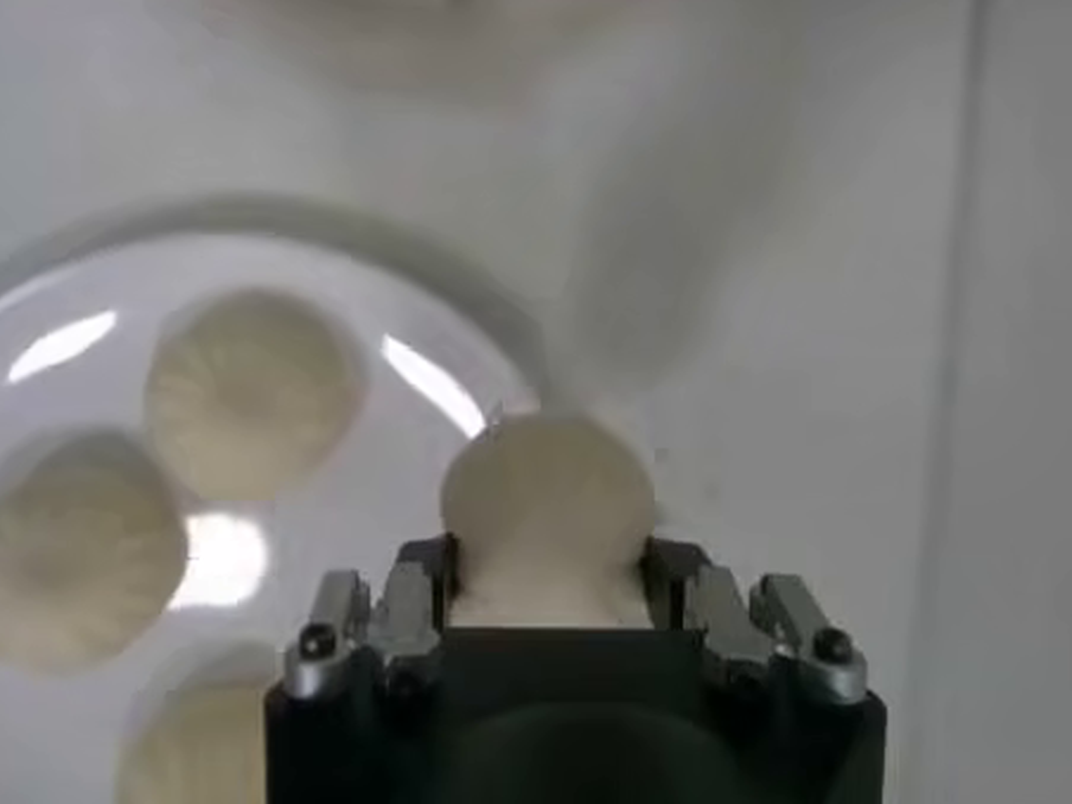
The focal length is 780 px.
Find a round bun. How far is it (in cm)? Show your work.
Pixel: (252, 390)
Opposite edges: (163, 455), (336, 339)
Size in pixels = sqrt((336 - 163)^2 + (455 - 339)^2) = 208 px
Physical size ≈ 10.1 cm
Depth = focal length * physical size / size in pixels = 780 * 10.1 / 208 = 37.9 cm
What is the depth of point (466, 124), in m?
0.418
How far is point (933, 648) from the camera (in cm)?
36.4
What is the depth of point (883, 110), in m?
0.476
